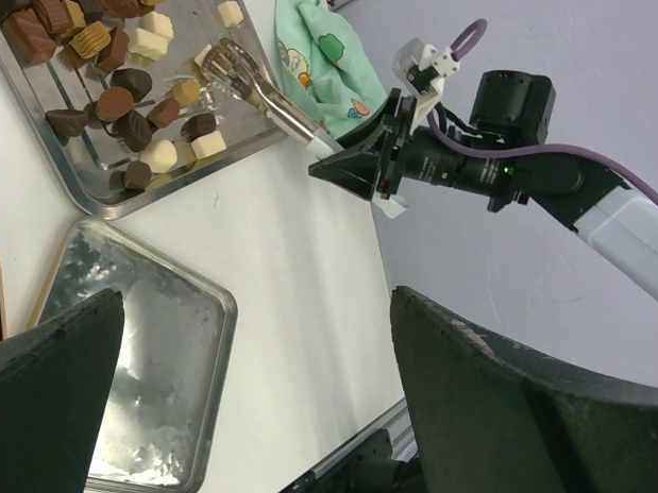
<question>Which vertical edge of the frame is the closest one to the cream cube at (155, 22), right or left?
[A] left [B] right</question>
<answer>[A] left</answer>
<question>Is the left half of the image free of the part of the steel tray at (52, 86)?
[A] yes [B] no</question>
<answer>[B] no</answer>
